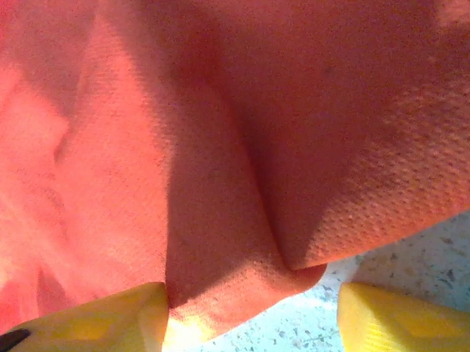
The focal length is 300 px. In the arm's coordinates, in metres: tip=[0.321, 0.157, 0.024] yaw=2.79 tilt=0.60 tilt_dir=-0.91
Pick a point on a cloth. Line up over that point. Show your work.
Cloth: pixel (214, 147)
Where the gripper would land: (252, 297)
Gap right in the image: about -0.010 m
Gap up in the image: about 0.047 m
Image right, in the arm's axes = (cos(yaw), sin(yaw)) = (cos(2.79), sin(2.79)) = (-0.939, 0.344)
Image up, in the arm's axes = (-sin(yaw), cos(yaw)) = (-0.344, -0.939)
Move = gap right * image right + gap up * image up = -0.010 * (-0.939, 0.344) + 0.047 * (-0.344, -0.939) = (-0.007, -0.048) m
Goal = tip + move = (0.321, 0.157) + (-0.007, -0.048) = (0.314, 0.109) m
Distance to move = sqrt((-0.007)^2 + (-0.048)^2) = 0.049 m
Lined up before the move (within 0.02 m)? 0.049 >= 0.02, so no
